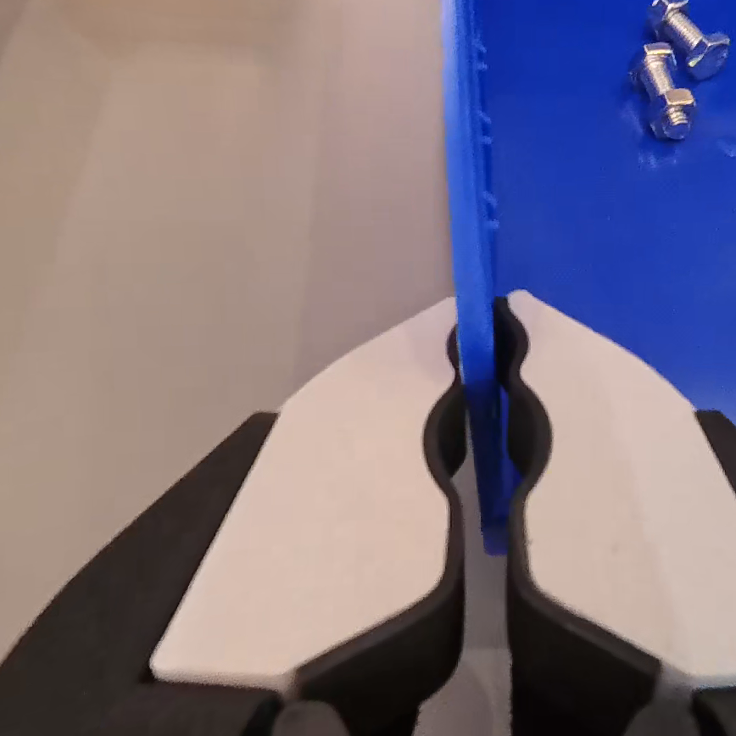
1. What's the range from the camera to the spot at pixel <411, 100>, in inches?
Depth: 10 inches.
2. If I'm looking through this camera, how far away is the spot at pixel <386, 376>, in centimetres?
Maybe 10 centimetres.
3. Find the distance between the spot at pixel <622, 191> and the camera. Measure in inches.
Somewhere near 9 inches.
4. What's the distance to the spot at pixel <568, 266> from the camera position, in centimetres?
It's roughly 22 centimetres from the lens.
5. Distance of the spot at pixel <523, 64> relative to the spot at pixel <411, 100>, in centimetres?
I get 5 centimetres.
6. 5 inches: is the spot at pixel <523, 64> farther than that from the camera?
yes
